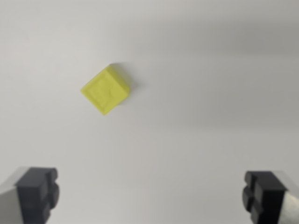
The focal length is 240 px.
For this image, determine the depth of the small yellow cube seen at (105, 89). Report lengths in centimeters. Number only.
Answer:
36.9
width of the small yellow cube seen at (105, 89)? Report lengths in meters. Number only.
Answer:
0.063
